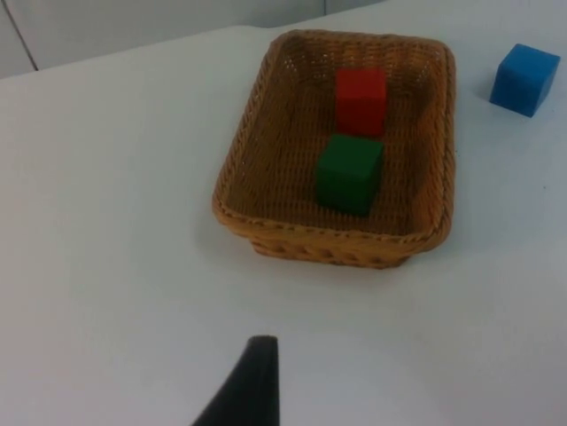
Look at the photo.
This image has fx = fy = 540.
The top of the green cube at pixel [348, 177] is 6 cm above the table.
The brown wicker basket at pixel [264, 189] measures 19 cm across.
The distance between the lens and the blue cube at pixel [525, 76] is 56 cm.
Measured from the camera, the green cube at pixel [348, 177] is 46 cm away.
